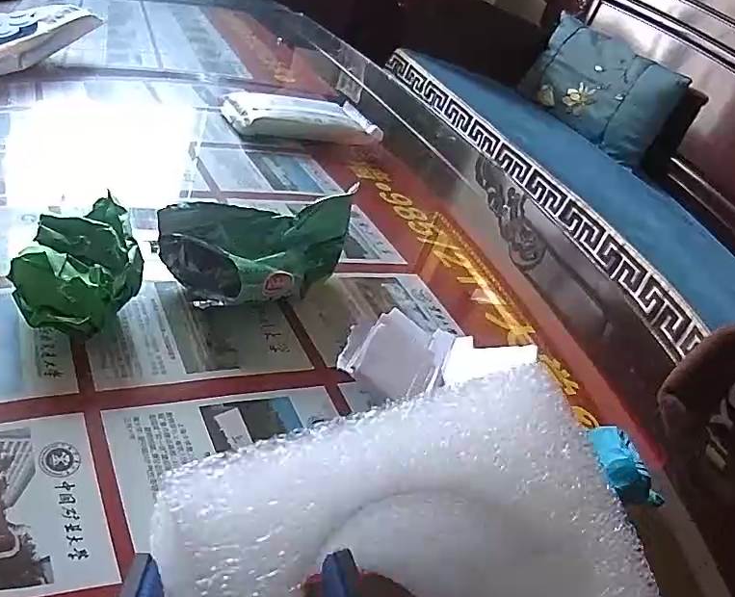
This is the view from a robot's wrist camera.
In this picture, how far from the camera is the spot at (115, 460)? about 189 millimetres
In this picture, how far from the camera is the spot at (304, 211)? about 287 millimetres
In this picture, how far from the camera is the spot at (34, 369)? about 207 millimetres
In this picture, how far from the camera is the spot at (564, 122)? about 1581 millimetres
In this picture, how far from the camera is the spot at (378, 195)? about 452 millimetres
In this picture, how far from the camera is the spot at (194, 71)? about 594 millimetres
